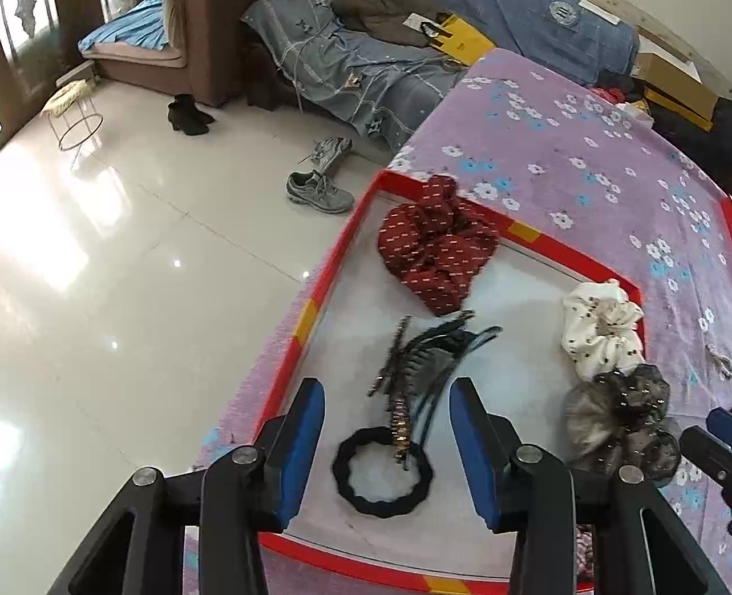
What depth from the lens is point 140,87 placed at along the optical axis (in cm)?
163.5

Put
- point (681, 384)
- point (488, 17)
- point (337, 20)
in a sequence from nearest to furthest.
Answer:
point (681, 384), point (488, 17), point (337, 20)

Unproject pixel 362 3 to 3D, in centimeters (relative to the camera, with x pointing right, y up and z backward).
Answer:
(-4.5, 131.2, -116.6)

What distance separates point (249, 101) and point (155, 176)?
0.62 metres

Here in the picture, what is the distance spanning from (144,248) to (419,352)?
128.6 cm

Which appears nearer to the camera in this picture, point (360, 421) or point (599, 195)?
point (360, 421)

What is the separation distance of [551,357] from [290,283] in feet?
3.13

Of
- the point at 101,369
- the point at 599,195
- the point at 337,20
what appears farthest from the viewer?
the point at 337,20

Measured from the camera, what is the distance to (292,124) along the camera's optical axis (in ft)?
4.83

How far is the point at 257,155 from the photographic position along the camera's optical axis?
1.36m

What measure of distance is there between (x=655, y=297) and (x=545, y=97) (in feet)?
1.21

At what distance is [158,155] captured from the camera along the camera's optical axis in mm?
1346

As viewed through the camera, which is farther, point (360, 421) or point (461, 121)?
point (461, 121)

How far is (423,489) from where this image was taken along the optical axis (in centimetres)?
18.0

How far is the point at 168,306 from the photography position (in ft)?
3.38

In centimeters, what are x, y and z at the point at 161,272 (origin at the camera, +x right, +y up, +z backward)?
(-72.0, 8.6, -108.4)

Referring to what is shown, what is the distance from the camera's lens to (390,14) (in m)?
1.18

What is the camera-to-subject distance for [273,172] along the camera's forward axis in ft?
4.33

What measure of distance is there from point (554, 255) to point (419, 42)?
4.463 feet

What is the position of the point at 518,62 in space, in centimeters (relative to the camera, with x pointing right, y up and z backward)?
(27.6, 43.9, -50.1)

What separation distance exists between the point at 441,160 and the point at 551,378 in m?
0.23

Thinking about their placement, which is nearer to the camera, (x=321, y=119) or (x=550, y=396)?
(x=550, y=396)

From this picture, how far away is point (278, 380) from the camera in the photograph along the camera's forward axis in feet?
0.60
